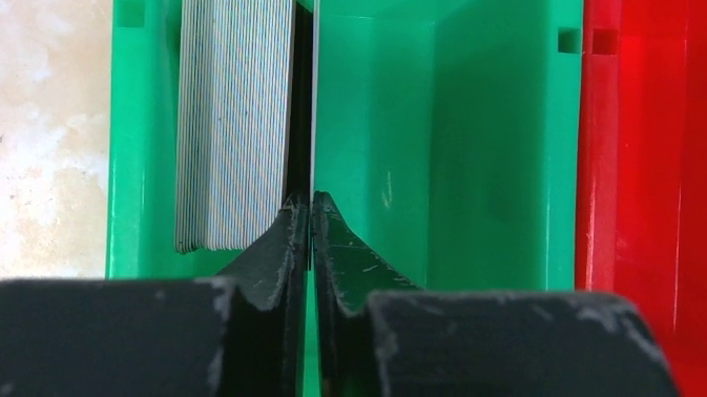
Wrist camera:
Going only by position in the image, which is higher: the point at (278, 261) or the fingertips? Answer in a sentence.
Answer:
The fingertips are higher in the image.
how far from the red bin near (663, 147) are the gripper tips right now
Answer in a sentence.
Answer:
The separation between the fingertips and the red bin near (663, 147) measures 17 centimeters.
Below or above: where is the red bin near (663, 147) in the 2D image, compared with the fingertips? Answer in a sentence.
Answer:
The red bin near (663, 147) appears above the fingertips in the 2D image.
